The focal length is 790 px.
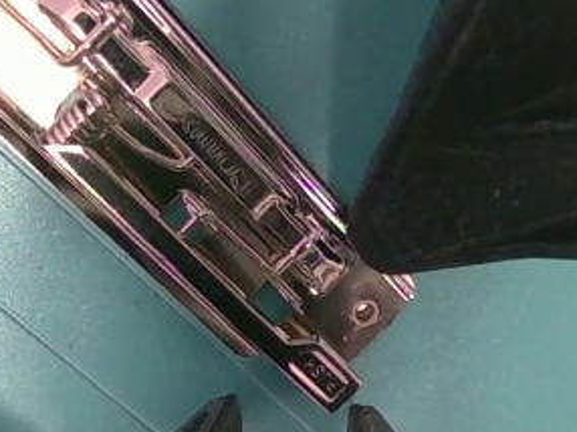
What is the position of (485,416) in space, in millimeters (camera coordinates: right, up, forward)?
(42, -43, 163)

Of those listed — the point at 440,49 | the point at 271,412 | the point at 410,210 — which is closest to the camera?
the point at 440,49

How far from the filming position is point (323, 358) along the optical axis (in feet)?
0.492

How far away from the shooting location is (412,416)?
0.160 meters

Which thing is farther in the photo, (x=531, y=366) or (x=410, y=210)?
(x=531, y=366)

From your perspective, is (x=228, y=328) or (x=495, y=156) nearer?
(x=495, y=156)

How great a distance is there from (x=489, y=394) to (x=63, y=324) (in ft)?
0.286

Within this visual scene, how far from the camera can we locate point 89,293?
14.2cm

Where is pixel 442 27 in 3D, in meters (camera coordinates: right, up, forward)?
(0.020, 0.024, 0.105)

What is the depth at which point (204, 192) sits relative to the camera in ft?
0.460

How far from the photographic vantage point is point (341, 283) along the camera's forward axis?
0.489ft

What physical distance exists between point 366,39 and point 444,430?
0.081m

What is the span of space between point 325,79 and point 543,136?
44 mm

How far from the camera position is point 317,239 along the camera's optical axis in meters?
0.146

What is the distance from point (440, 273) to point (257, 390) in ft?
0.140

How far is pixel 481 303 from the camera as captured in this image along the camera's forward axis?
0.515ft

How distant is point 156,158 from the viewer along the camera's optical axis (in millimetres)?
137

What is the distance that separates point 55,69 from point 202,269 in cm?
4.0

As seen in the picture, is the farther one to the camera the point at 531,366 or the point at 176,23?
the point at 531,366

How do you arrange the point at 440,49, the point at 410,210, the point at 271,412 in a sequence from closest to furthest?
the point at 440,49
the point at 410,210
the point at 271,412

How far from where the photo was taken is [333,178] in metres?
0.146

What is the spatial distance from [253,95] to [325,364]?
0.169 ft

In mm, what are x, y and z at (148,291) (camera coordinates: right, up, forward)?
(-25, -14, 144)
